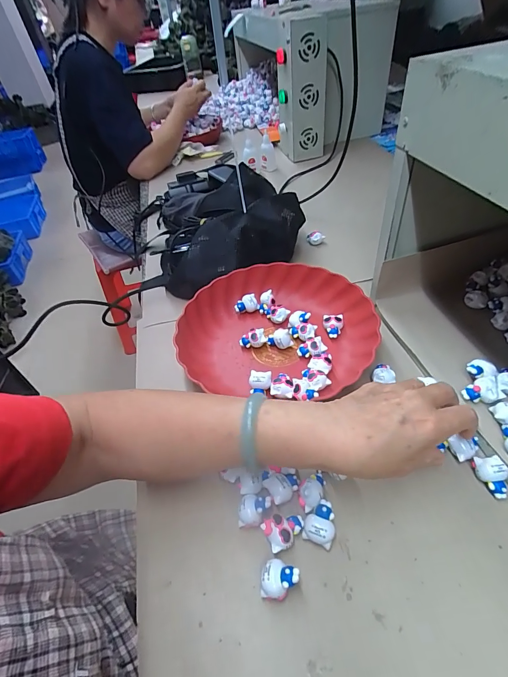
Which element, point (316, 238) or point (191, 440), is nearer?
point (191, 440)

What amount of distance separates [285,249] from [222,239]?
9.7 cm

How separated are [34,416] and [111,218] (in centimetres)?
104.4

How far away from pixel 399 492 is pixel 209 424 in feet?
0.619

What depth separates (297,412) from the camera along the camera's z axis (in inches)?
10.71

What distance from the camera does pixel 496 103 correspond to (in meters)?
0.240

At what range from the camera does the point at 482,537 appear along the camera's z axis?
29.1cm

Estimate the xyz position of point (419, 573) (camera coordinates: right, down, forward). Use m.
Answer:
(0.132, 0.188, 0.277)

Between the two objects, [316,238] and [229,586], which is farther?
[316,238]

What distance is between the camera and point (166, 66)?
6.293 feet

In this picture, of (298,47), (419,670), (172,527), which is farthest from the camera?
(298,47)

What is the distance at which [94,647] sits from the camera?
0.222 m

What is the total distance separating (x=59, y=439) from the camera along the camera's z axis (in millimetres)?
262

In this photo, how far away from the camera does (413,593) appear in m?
0.269

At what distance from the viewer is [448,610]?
10.23 inches

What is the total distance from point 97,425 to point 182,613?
16.4 cm

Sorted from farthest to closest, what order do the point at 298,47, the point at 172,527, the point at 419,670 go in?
the point at 298,47 → the point at 172,527 → the point at 419,670

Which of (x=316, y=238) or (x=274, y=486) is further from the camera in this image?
(x=316, y=238)

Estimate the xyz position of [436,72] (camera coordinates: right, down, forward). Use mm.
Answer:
(150, -219, 286)

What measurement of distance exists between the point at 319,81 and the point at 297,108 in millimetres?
72

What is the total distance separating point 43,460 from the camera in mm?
251

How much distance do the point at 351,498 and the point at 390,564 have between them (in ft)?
0.184

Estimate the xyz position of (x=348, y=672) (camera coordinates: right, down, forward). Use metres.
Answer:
(0.066, 0.233, 0.242)
